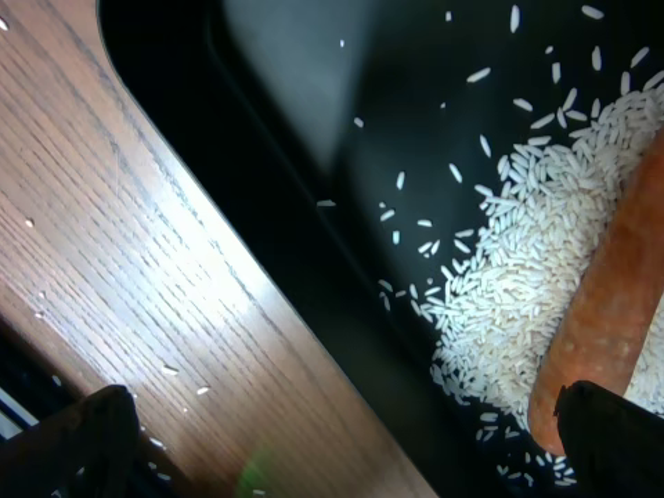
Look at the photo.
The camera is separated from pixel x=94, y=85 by 15.6cm.
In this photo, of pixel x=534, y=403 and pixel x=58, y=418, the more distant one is pixel x=534, y=403.
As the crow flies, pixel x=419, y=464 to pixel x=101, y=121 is 16.7cm.
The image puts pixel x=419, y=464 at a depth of 15.9cm.
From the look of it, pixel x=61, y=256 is 19.0cm from the camera.
